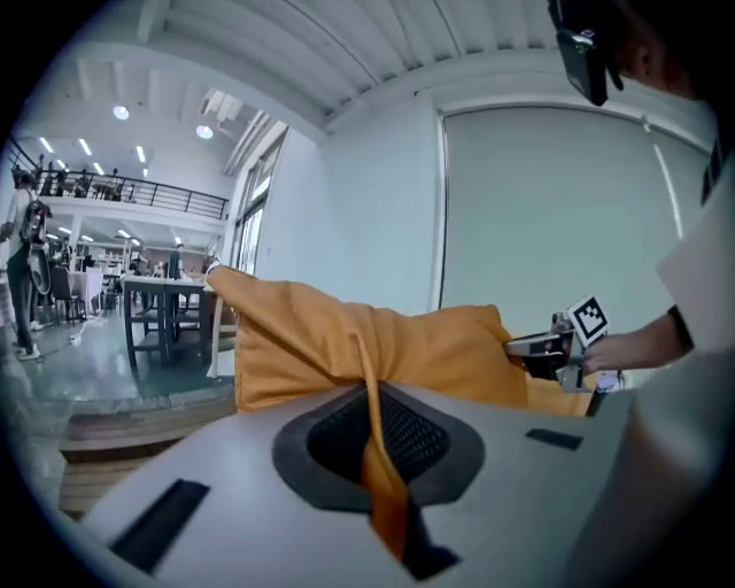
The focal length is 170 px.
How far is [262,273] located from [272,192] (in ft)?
4.002

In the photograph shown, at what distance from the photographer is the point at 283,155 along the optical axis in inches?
82.07

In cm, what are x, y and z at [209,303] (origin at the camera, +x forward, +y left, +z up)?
(156.5, 181.2, -11.9)

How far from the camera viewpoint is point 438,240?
89.9 centimetres

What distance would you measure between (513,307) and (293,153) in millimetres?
2895

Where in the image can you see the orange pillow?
(343,343)

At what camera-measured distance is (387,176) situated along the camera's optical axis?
3.304 ft

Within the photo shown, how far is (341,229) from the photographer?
1.232 meters

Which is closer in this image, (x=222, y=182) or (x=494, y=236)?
(x=494, y=236)

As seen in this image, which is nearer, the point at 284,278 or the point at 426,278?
the point at 426,278

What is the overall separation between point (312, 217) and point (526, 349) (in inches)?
65.19

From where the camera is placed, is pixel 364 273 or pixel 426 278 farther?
pixel 364 273

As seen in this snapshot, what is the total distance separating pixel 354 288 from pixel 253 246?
3.406 meters

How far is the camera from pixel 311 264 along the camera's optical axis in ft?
4.684

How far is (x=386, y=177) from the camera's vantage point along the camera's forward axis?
1.013 m

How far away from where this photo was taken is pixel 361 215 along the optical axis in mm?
1128

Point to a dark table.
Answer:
[168, 300]

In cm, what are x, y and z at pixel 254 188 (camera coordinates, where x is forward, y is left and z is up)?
(389.4, 319.0, 293.3)

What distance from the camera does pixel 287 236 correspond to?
67.49 inches
